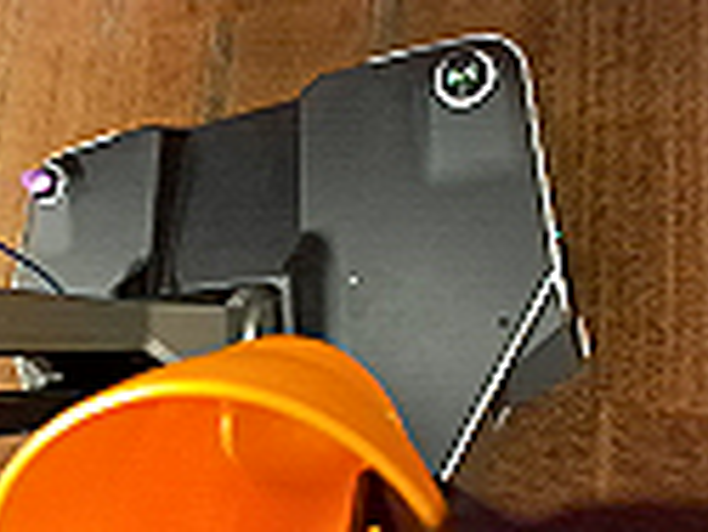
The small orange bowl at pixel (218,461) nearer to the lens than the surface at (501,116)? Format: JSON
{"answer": true}
